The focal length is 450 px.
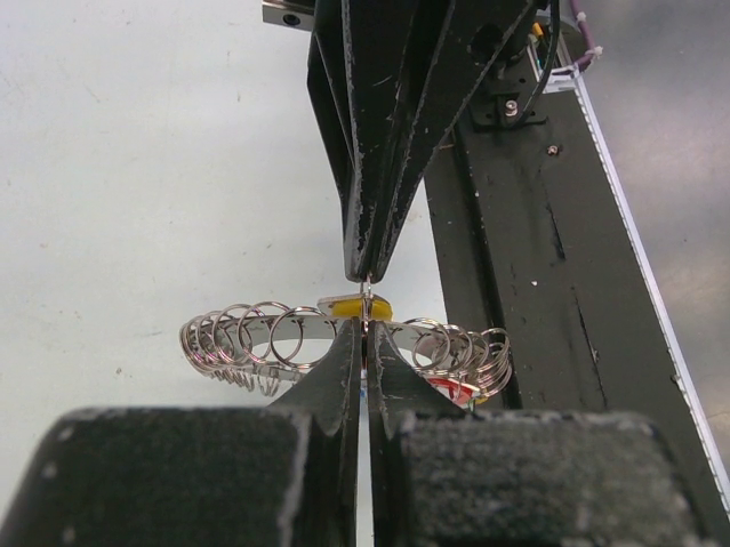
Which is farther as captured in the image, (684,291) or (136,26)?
(136,26)

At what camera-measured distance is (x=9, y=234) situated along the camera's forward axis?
37.9 cm

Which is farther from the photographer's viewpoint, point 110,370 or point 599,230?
point 599,230

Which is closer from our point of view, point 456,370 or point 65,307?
point 456,370

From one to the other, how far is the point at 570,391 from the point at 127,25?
553 millimetres

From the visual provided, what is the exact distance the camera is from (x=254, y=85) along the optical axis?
0.438m

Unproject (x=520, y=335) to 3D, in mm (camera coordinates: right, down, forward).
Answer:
(116, 46, 330)

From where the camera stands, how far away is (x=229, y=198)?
389 millimetres

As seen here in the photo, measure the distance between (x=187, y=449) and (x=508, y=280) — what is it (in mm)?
338

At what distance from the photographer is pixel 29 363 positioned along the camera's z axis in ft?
1.102

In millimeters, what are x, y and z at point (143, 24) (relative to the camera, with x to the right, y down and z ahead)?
(-236, -265, 475)

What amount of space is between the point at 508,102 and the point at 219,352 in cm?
35.2

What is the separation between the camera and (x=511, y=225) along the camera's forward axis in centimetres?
36.5

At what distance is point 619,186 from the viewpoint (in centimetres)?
37.9

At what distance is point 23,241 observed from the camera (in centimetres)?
37.6

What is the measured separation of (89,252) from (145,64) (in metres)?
0.211

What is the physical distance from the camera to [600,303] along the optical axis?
0.338 meters

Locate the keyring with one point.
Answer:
(247, 332)
